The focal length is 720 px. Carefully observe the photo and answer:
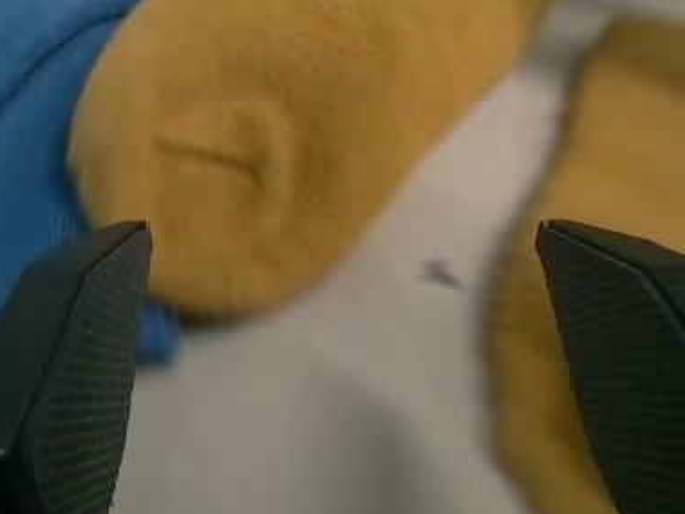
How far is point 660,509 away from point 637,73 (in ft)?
0.470

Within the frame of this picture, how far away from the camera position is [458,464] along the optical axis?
4.99 inches

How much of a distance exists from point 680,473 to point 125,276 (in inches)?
2.64

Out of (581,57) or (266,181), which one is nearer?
(266,181)

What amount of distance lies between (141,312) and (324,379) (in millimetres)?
45

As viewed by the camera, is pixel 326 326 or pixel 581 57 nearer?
pixel 326 326

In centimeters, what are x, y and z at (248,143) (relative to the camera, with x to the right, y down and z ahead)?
(-1.9, -2.2, 13.8)

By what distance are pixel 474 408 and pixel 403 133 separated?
0.059 meters

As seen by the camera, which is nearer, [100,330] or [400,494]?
[100,330]

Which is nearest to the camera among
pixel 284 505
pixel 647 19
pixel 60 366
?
pixel 60 366

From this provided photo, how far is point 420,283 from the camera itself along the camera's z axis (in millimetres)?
151

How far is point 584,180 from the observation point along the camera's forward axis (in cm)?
16.5

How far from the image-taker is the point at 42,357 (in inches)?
2.63

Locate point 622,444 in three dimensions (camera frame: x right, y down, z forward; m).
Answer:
(0.031, 0.021, 0.083)

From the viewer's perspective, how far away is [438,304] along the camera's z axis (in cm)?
14.7

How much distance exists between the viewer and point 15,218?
0.142 metres

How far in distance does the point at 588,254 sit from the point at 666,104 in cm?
11.0

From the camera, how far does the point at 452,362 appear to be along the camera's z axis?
13.9 centimetres

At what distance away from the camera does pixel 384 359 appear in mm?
139

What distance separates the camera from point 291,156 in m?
0.141

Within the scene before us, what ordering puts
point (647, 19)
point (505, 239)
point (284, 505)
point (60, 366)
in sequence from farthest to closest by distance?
point (647, 19) → point (505, 239) → point (284, 505) → point (60, 366)

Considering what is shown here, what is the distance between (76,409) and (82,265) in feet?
0.059

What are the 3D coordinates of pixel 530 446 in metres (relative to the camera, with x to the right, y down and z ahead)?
(0.032, 0.032, 0.128)
